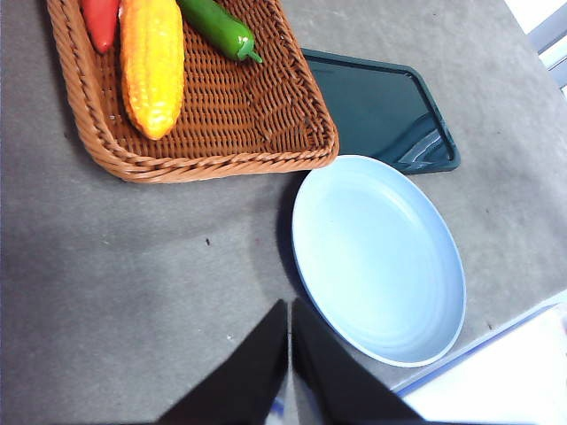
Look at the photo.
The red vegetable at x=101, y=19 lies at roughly 0.305 meters from the camera.
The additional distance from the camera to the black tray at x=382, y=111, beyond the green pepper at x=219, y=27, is 0.145 meters.
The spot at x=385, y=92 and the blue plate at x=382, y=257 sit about 0.242 meters from each other.
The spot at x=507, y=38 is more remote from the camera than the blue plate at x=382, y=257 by 0.479 meters.
